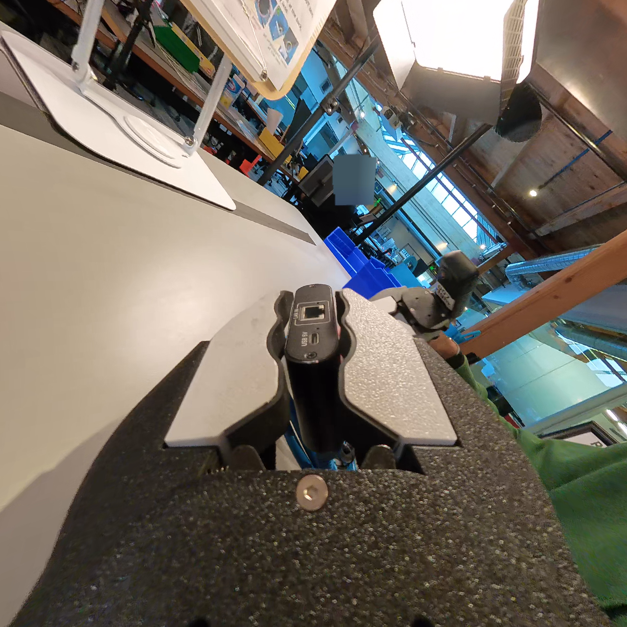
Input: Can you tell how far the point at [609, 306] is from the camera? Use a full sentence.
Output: Measured from the camera, the point at [609, 306] is 362.7 centimeters away.
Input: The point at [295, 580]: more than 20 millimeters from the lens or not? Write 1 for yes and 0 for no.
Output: 1
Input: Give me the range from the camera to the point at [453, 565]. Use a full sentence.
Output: Along the camera's viewing axis, the point at [453, 565] is 4.1 centimeters out.
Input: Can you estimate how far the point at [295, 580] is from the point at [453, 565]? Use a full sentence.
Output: The segment joining the point at [453, 565] and the point at [295, 580] has a length of 2.5 centimeters.
